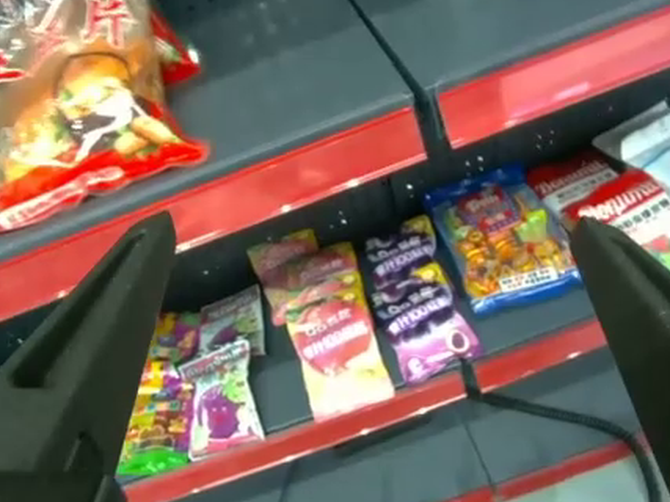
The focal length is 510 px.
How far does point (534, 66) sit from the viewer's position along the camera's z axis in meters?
0.36

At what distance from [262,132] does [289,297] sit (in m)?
0.42

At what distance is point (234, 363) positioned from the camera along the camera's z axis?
720mm

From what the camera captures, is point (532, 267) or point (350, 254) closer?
point (532, 267)

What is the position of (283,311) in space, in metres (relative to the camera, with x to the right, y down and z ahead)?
(-0.077, 0.091, 0.766)

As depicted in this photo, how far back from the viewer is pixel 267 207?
0.38 metres

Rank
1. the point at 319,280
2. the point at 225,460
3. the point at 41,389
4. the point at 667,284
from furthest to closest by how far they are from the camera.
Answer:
1. the point at 319,280
2. the point at 225,460
3. the point at 667,284
4. the point at 41,389

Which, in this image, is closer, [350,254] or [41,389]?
[41,389]

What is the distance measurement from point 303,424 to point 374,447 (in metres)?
0.38

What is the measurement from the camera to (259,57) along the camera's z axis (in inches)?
18.64

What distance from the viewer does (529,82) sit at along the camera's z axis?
362mm

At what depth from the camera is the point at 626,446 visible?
3.013ft

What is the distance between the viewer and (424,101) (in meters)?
0.37

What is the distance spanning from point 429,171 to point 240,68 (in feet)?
1.32

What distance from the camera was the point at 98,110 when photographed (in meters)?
0.37

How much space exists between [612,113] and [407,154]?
61.0 centimetres

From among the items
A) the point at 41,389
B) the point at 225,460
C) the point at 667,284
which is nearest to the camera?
the point at 41,389

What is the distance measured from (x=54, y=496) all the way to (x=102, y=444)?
0.90 inches

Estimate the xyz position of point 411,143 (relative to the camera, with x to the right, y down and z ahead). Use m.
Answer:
(0.055, -0.077, 0.370)

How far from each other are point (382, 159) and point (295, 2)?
0.854ft

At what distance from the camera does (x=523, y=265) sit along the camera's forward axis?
696 mm

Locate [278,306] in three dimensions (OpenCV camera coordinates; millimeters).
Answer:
(-86, 85, 781)

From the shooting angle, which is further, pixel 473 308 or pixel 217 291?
pixel 217 291
